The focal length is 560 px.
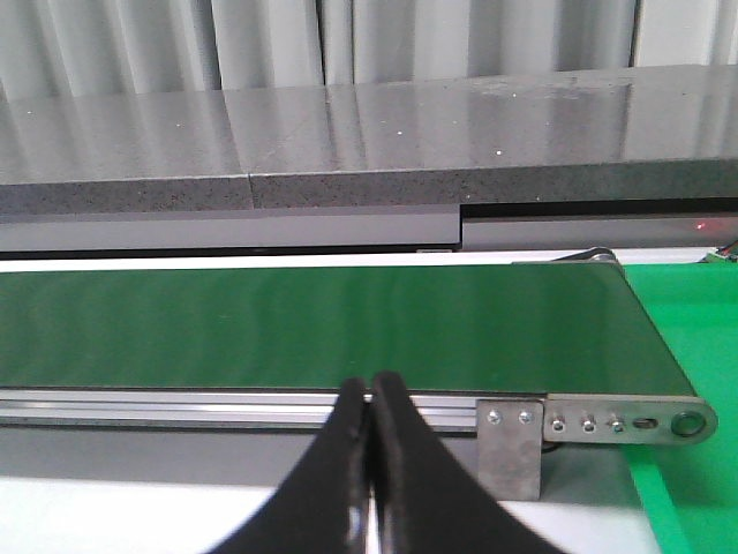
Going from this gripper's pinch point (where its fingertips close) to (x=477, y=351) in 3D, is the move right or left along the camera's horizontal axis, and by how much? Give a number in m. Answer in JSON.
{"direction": "right", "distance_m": 0.059}

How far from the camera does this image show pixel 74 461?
1.208 feet

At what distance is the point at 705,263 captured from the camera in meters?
0.473

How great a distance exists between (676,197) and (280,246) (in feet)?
1.330

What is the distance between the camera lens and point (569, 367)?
0.300m

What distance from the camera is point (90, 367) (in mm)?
342

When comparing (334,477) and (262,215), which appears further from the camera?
(262,215)

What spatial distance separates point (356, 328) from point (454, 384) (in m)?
0.082

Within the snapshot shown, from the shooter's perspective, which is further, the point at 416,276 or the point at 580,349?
the point at 416,276

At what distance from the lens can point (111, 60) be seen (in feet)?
3.971

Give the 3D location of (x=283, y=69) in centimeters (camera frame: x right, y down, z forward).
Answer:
(-18.3, -39.5, 114.8)

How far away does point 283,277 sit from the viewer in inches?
16.64

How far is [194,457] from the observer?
14.31 inches

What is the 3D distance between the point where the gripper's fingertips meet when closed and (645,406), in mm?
204

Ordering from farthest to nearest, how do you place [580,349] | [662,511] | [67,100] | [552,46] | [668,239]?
[67,100] > [552,46] > [668,239] > [580,349] > [662,511]

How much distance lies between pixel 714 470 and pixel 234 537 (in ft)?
1.076

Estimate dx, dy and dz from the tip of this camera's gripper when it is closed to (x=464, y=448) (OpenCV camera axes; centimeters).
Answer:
(5.0, 7.0, 19.9)

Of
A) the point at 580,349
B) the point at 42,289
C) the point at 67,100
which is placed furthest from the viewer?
the point at 67,100

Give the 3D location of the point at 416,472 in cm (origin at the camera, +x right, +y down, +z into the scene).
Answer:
(0.6, 2.9, 7.8)

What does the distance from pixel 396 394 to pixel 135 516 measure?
287 millimetres

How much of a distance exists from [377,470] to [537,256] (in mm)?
516

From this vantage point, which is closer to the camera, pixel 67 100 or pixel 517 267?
pixel 517 267

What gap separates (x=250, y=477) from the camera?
34.5cm

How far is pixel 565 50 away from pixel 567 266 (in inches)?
33.34

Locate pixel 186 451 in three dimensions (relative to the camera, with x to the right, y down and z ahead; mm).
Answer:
(-121, 121, 368)

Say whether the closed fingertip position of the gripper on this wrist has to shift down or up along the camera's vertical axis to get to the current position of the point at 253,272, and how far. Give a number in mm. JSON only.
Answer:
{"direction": "up", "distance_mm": 26}

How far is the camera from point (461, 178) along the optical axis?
56.2cm
